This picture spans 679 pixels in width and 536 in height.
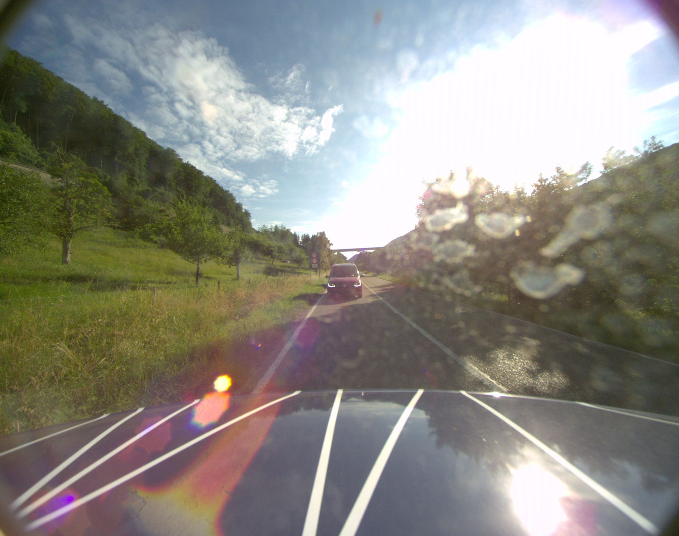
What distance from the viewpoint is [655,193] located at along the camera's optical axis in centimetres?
785

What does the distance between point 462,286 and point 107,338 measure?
61.6 ft

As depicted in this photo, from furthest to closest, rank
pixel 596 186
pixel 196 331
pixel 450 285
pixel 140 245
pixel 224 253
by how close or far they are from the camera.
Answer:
pixel 140 245 → pixel 450 285 → pixel 224 253 → pixel 596 186 → pixel 196 331

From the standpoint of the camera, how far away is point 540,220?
7.68m

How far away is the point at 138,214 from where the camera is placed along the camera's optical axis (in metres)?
41.5

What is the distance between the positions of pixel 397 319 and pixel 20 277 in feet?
52.6

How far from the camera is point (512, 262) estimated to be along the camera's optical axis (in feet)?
31.2

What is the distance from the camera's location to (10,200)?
725cm

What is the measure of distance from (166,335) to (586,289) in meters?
11.7

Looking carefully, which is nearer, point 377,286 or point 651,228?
point 651,228

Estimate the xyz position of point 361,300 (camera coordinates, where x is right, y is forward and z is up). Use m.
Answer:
(1.02, 11.81, -1.48)

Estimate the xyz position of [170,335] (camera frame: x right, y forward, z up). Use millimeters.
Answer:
(-3599, 5023, -1354)

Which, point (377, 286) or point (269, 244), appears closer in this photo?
point (377, 286)

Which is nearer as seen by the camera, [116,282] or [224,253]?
[116,282]

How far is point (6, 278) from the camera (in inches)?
391

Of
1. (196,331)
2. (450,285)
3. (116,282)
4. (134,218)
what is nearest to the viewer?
(196,331)

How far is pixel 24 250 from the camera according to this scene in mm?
7335

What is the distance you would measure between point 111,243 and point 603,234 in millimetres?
43766

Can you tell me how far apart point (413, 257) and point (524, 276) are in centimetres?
1108

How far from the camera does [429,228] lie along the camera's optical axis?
1511 cm

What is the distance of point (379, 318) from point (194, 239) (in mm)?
11781

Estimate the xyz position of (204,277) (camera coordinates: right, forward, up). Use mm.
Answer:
(-13196, 23104, -635)

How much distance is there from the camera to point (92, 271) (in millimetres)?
14095
